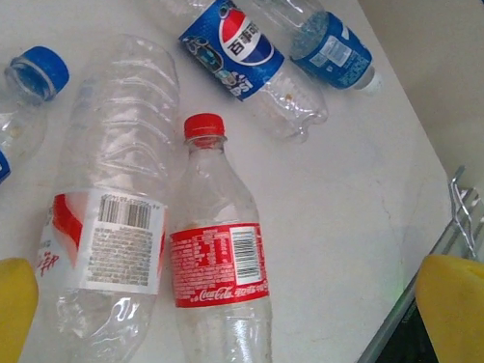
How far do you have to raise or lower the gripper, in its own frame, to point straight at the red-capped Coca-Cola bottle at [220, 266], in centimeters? Move the gripper 9.6 centimeters down.
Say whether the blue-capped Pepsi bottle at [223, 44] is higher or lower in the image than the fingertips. The blue-capped Pepsi bottle at [223, 44] is higher in the image.
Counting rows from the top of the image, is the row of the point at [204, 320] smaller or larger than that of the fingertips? The row number is larger for the point at [204, 320].
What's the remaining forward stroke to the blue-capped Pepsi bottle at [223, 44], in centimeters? Approx. 23.8 centimeters.
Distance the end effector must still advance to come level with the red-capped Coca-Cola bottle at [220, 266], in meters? Around 0.100 meters to go.
